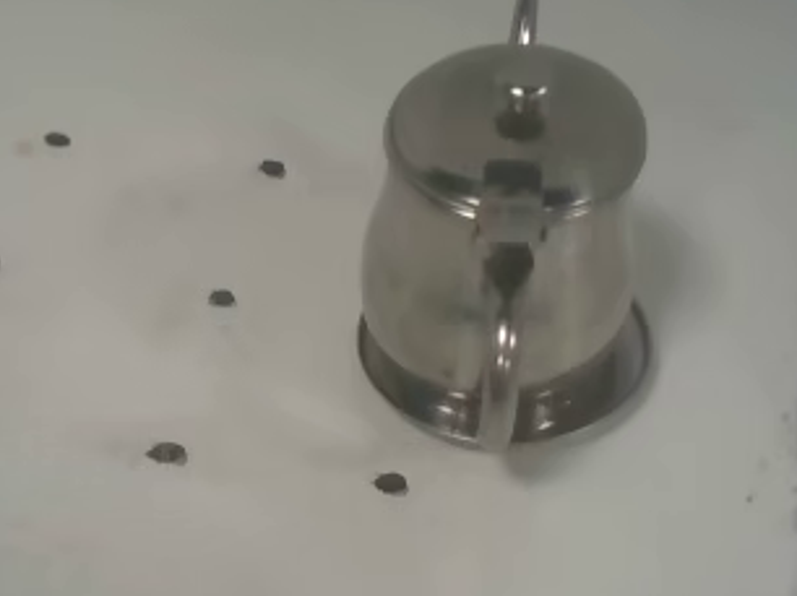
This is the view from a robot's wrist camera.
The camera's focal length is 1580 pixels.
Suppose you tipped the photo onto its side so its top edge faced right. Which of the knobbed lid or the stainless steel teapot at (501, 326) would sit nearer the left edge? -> the stainless steel teapot
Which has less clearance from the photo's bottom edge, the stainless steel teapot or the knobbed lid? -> the stainless steel teapot
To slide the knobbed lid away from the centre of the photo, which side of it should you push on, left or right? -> left
